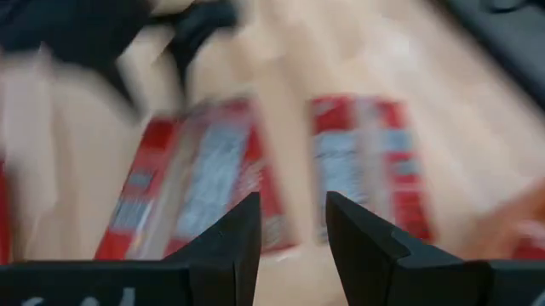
viewer distance to the surface at x=124, y=223 (centimetres): 23
camera range to the surface at x=239, y=263 (centimetres): 6
farther from viewpoint the surface at x=223, y=229 vs the surface at x=431, y=235: surface at x=431, y=235
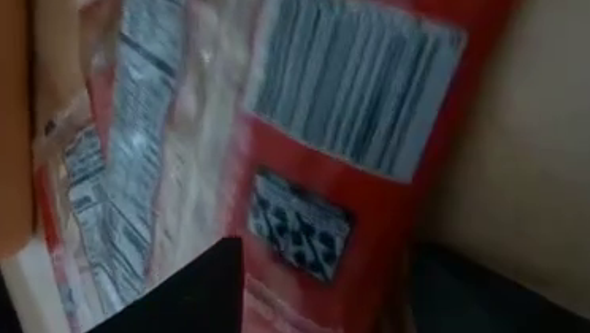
viewer distance to the surface at x=283, y=26 (centimetres): 10
camera range to the surface at x=517, y=121 (centimetres): 9
farther from viewpoint the surface at x=573, y=46 vs the surface at x=99, y=219: surface at x=99, y=219
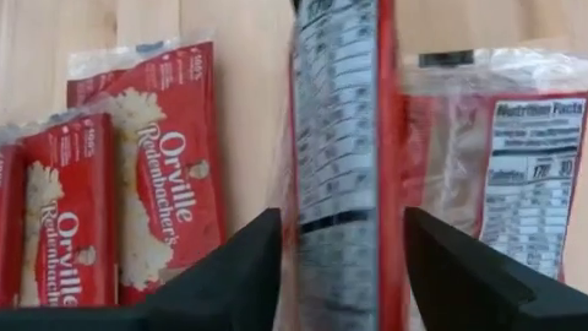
viewer distance to the surface at x=139, y=131 (centimetres): 24
camera range to the surface at x=211, y=167 (centimetres): 22
farther from viewpoint the surface at x=452, y=182 vs the surface at x=101, y=88: surface at x=101, y=88
